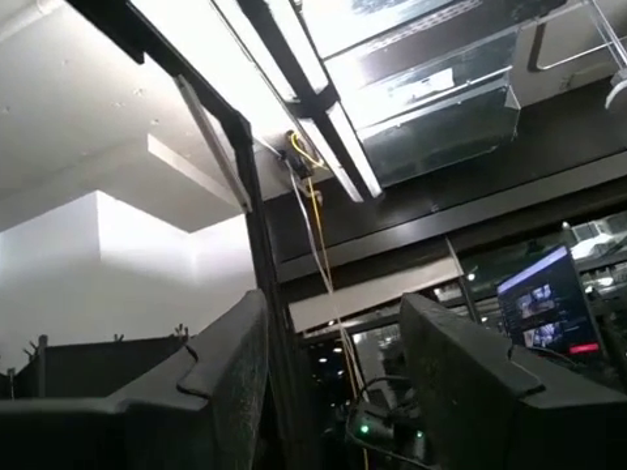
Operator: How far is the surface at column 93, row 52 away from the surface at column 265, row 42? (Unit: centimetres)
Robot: 154 cm.
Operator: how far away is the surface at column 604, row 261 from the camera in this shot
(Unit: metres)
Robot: 3.48 m.
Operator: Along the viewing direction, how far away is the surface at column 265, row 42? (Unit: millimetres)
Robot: 1269 mm.
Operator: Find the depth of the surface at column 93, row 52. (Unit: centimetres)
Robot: 229 cm.
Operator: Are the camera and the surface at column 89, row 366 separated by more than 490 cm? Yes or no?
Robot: No.
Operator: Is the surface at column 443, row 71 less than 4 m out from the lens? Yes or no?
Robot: Yes.
